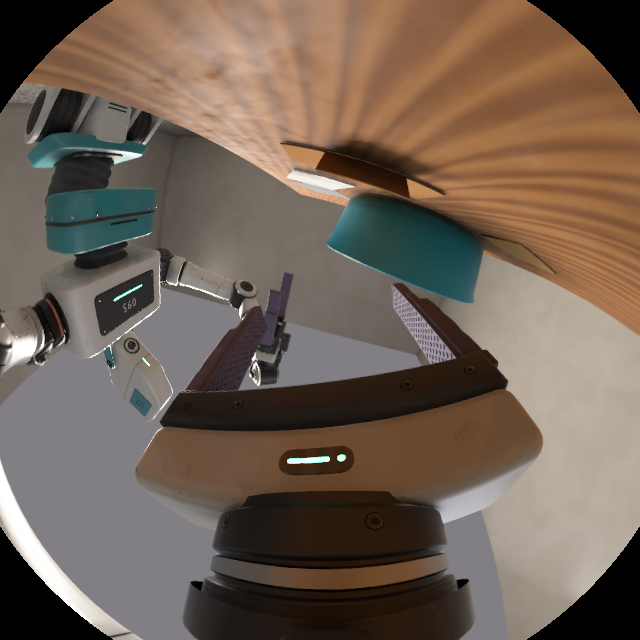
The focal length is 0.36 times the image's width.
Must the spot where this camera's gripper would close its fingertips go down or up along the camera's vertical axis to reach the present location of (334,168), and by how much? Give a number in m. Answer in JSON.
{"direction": "up", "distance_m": 0.140}

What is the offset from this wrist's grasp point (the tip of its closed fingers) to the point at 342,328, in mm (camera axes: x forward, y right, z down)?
(3123, 321, 136)

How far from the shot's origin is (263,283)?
10.137 ft

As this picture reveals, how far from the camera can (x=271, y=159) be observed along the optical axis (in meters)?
0.334

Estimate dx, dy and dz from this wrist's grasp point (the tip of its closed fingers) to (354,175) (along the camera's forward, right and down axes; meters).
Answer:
(-0.011, 0.028, -0.132)

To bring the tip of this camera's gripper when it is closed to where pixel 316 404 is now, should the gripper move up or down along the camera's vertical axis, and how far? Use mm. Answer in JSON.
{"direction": "down", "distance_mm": 39}

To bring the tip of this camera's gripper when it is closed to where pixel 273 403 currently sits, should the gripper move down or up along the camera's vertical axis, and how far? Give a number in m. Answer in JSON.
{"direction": "down", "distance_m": 0.041}

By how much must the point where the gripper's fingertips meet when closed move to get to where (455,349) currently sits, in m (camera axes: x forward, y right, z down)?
(-0.112, 0.058, 0.027)

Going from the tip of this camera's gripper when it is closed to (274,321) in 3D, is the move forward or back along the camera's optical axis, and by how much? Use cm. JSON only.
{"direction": "forward", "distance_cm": 23.8}

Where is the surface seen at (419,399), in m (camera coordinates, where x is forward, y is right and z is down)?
(0.062, 0.030, 0.024)

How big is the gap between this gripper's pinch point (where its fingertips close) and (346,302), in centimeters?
297.5

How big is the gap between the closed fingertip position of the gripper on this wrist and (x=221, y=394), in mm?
141

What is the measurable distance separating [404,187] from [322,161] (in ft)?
0.299

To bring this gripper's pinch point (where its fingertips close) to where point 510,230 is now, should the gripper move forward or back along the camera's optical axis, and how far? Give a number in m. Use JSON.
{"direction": "forward", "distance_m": 0.020}

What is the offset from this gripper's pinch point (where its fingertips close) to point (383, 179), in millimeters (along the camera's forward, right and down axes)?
(-3, 60, -136)

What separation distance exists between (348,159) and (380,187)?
59 mm

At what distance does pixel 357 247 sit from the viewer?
17.52 inches

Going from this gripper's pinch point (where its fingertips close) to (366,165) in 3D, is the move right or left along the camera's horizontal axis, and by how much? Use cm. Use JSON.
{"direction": "right", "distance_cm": 4.5}

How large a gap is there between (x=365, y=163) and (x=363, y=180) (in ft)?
0.152

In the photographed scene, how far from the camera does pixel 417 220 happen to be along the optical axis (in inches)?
14.79
